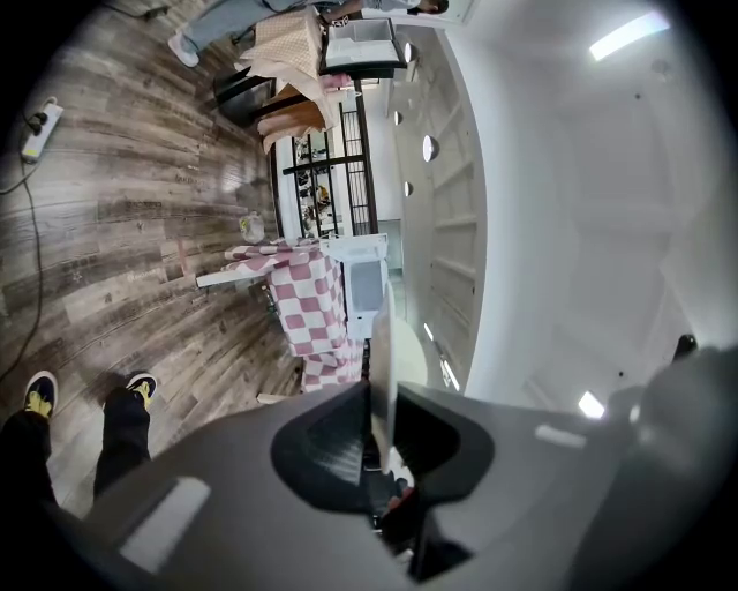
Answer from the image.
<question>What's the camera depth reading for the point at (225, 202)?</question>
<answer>Approx. 0.91 m.</answer>
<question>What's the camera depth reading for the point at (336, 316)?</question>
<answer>Approx. 0.80 m.</answer>
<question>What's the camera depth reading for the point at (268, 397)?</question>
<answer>Approx. 1.10 m.</answer>
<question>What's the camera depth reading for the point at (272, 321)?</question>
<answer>Approx. 1.46 m.</answer>
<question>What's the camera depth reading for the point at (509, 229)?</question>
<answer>Approx. 1.59 m.</answer>
